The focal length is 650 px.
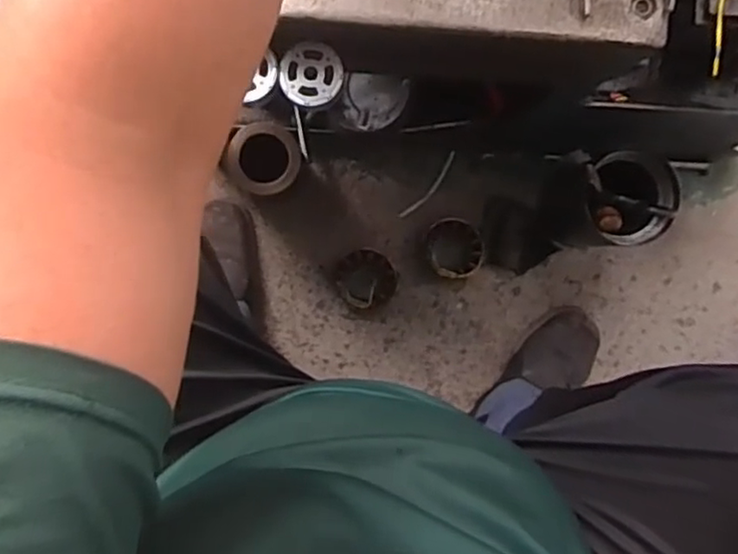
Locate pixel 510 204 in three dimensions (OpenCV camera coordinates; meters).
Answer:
(0.206, -0.105, 0.937)

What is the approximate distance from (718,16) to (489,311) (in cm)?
47.8

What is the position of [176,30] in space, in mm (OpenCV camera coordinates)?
(-63, -80, 210)

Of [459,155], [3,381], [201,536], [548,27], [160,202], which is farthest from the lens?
[459,155]

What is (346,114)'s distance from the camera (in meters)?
0.89

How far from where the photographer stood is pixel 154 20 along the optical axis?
204mm

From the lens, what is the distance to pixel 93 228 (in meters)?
0.21

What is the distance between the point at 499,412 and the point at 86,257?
712 millimetres

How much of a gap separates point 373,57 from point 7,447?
75.6cm

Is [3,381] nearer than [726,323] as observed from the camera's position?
Yes

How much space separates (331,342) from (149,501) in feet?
2.30

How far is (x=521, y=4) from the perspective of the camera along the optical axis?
1.621 feet

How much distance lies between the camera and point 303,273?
934 millimetres

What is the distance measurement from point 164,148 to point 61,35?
4.6cm

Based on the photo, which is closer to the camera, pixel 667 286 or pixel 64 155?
pixel 64 155

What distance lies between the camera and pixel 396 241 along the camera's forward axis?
93.1 cm

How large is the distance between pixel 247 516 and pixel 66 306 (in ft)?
0.54

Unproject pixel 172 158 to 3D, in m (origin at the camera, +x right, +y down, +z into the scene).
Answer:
(-0.070, -0.042, 0.230)

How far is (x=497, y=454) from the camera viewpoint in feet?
1.56

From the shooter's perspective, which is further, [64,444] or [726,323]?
[726,323]

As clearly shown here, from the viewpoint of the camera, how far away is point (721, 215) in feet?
3.20

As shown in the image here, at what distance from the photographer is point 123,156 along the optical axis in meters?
0.21

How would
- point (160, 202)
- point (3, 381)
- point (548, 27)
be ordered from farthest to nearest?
point (548, 27), point (160, 202), point (3, 381)
